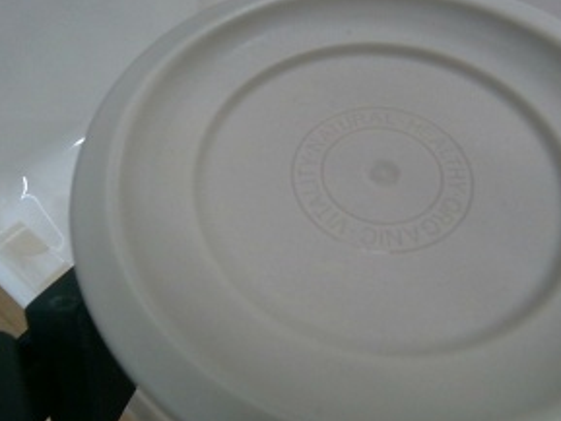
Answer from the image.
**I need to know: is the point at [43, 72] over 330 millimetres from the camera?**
no

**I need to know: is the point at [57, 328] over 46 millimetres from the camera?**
yes

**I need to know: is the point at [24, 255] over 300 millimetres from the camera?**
no

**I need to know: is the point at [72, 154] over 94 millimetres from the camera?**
yes

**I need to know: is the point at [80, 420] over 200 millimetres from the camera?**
no

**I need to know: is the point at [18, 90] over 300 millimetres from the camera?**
no

